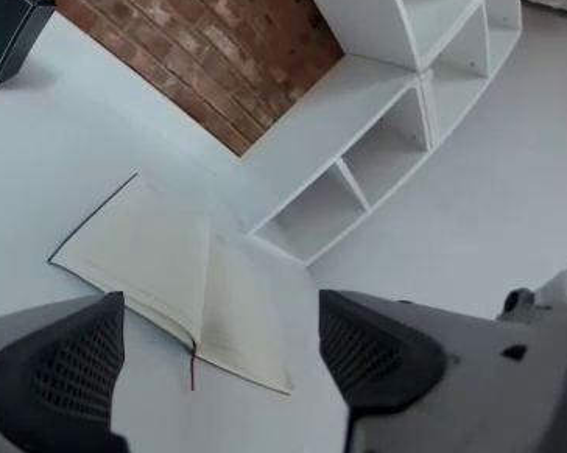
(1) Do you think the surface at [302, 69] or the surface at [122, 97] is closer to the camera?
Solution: The surface at [122, 97].
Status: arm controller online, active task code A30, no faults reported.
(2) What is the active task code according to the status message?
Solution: The active task code is A30.
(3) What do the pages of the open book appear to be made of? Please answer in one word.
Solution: Paper
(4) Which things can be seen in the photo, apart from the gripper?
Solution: Open notebook, white shelving, brick-patterned surface, dark object
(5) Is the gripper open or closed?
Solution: The gripper is open.
